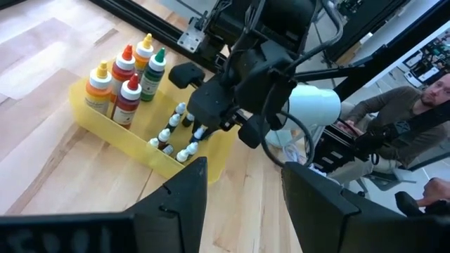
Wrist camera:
Lateral offset, tool tip to the small vial at 186,122?
(1) left: 9.3 centimetres (2) right: 9.3 centimetres
1
Determine the axial distance between the fingertips and the small vial at 186,122.
(1) 33.9 centimetres (2) 15.7 centimetres (3) 49.8 centimetres (4) 23.1 centimetres
1
